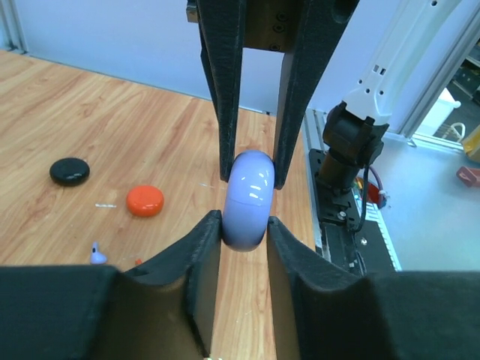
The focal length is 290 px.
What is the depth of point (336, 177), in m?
0.50
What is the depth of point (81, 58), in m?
0.74
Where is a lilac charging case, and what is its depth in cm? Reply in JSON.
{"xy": [249, 199], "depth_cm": 12.0}
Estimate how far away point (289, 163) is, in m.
0.14
